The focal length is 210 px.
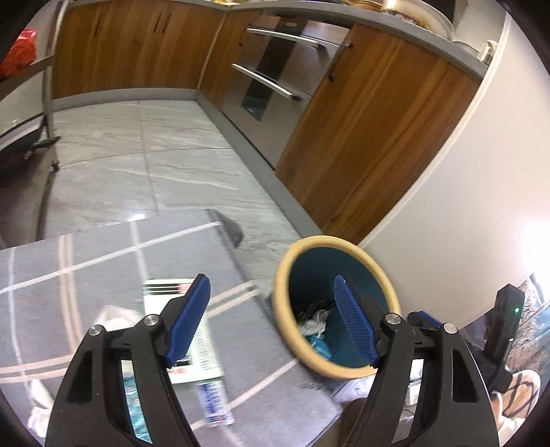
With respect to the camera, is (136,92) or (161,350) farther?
(136,92)

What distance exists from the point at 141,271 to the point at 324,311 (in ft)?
1.25

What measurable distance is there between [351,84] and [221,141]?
2.448ft

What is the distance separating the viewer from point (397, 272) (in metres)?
0.38

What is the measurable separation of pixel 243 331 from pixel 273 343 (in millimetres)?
43

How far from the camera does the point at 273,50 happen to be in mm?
652

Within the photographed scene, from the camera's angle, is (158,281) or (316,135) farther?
(316,135)

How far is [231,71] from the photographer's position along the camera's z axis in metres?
0.90

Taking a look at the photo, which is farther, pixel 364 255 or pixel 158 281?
pixel 364 255

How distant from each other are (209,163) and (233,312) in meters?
0.74

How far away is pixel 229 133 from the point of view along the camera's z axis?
3.317 feet

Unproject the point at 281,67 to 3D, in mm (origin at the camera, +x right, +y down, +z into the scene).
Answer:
(36, -604, 644)

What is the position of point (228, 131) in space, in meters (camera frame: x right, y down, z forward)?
(-0.228, -0.490, 1.014)

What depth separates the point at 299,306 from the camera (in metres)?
0.44

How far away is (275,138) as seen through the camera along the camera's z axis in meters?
0.76

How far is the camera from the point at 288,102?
666 mm

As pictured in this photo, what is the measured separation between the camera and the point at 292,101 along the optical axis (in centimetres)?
65.0
